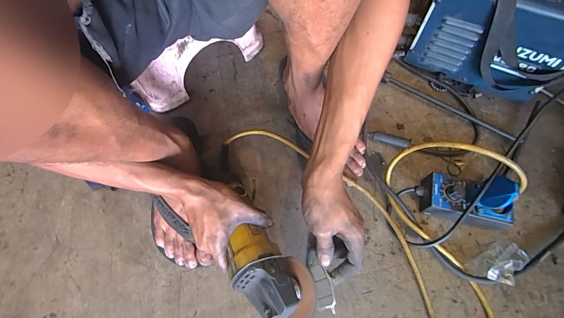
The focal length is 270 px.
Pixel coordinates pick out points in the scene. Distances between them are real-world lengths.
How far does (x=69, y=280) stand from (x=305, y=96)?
473mm

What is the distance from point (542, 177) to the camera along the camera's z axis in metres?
0.473

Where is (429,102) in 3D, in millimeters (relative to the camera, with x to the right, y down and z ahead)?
(292, -112, 545)

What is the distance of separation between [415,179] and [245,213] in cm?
30.9

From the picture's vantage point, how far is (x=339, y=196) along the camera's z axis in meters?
0.317

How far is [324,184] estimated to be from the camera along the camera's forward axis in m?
0.315

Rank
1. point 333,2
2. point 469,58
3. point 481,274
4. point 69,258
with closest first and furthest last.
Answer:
1. point 333,2
2. point 481,274
3. point 69,258
4. point 469,58

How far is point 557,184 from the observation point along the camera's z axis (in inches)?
18.26

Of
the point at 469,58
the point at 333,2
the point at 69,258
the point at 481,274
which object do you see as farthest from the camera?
the point at 469,58

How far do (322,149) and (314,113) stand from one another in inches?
5.18

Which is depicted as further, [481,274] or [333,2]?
[481,274]

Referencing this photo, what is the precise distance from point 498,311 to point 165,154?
20.63 inches

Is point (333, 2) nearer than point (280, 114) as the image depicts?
Yes

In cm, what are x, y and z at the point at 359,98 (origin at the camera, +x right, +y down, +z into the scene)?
(8.8, -6.9, 31.2)

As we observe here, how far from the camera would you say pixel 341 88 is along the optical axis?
316 millimetres

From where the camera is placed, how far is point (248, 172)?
501 millimetres

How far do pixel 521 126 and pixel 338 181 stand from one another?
1.486 ft

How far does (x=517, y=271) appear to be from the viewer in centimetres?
40.2

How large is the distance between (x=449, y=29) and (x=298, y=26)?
37.4 cm

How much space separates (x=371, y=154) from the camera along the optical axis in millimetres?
507

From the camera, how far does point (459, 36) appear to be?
0.492 metres

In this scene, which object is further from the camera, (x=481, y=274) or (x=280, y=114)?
(x=280, y=114)

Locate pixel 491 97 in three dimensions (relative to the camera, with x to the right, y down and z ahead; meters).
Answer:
(0.421, -0.124, 0.552)
